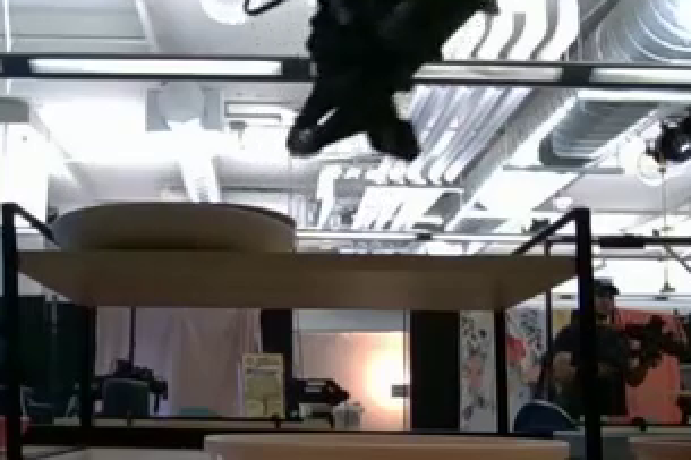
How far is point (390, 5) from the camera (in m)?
0.648
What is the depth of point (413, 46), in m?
0.626
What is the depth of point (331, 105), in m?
0.612
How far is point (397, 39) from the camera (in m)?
0.614
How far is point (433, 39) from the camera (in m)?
0.636
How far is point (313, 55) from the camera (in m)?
0.689
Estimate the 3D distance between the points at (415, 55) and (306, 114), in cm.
10.9
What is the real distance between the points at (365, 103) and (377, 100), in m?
0.011
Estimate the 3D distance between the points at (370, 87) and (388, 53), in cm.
3.5
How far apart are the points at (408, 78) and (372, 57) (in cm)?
4.5
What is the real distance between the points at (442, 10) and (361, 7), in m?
0.106
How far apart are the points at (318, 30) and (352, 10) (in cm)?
8.0
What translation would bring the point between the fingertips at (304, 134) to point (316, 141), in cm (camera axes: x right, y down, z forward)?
1.0, 0.5, 0.4
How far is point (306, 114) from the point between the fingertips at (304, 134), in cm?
1.7
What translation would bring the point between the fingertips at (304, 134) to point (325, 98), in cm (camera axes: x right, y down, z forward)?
1.6, -2.6, -1.6
